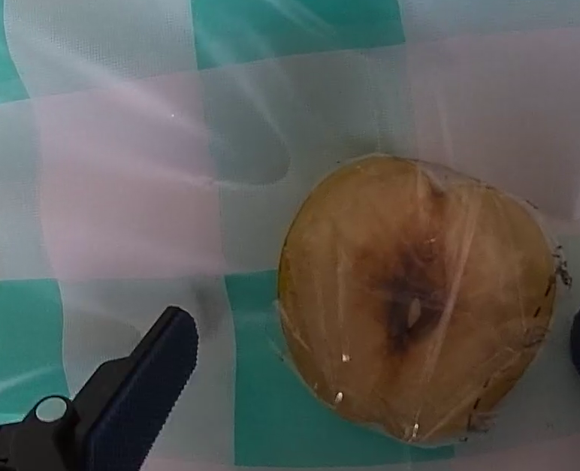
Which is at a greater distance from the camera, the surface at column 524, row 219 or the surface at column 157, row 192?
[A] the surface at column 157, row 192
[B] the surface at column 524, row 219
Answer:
[A]
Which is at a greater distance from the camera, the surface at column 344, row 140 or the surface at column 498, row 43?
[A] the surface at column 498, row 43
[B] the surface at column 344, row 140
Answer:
[B]
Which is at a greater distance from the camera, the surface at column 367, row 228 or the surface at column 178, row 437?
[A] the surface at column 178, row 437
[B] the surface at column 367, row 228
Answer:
[A]
